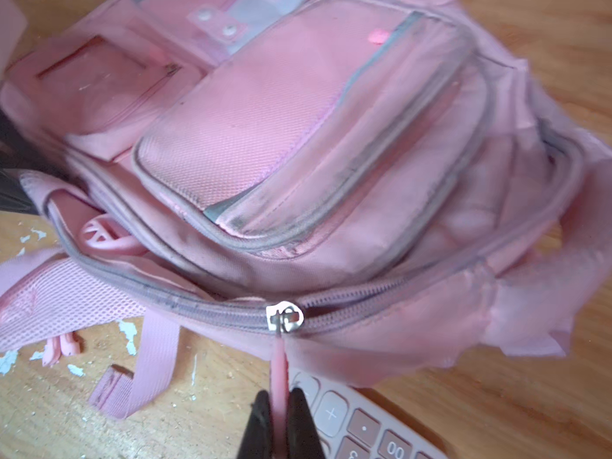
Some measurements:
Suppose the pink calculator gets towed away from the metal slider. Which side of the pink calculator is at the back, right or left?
left

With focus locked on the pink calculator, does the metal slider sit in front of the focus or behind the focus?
in front of the focus

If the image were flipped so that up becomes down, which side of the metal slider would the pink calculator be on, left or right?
right

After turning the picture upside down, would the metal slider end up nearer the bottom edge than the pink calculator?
yes

